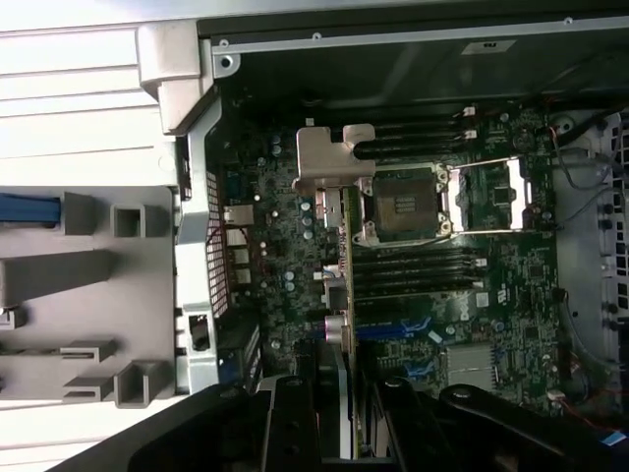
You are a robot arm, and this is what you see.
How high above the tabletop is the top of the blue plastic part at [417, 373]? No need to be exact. Roughly 20 millimetres
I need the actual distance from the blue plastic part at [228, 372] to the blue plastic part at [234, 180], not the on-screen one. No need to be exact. Roughly 173 millimetres
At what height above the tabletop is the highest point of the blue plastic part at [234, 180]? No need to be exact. Roughly 28 millimetres
